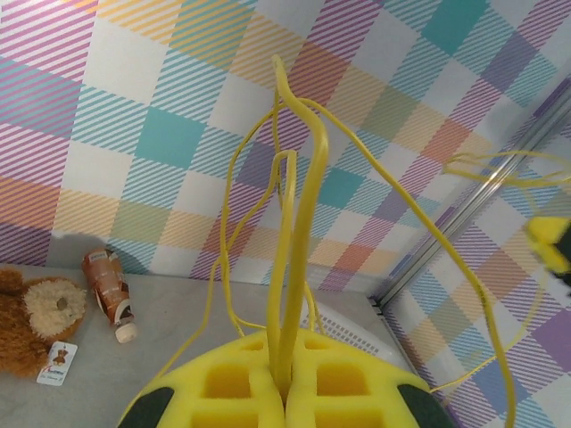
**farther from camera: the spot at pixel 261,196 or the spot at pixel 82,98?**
Looking at the spot at pixel 261,196 and the spot at pixel 82,98, the one further back is the spot at pixel 261,196.

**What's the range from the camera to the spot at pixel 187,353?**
From the look of it, the spot at pixel 187,353 is 61.1 centimeters from the camera.

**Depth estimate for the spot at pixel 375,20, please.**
The spot at pixel 375,20 appears at a camera distance of 52.3 centimeters.

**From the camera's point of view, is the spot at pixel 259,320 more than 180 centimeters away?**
No.

